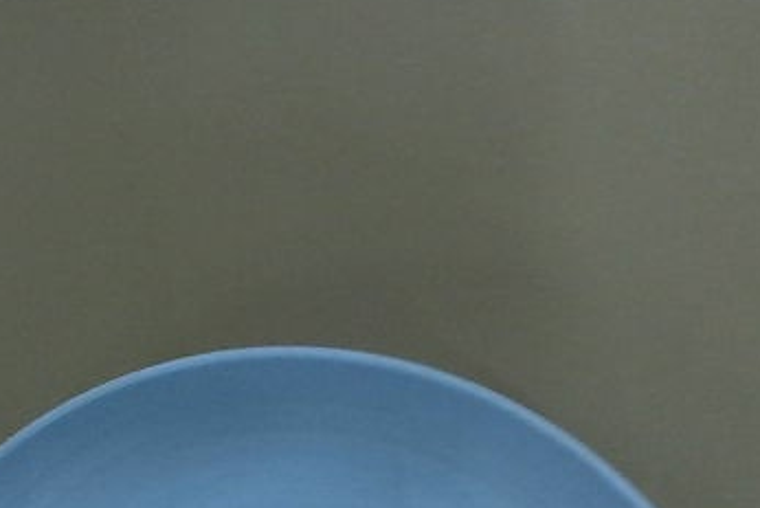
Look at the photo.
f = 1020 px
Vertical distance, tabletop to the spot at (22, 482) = 25 millimetres
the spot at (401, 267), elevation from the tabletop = 0 millimetres
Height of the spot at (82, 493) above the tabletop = 16 millimetres
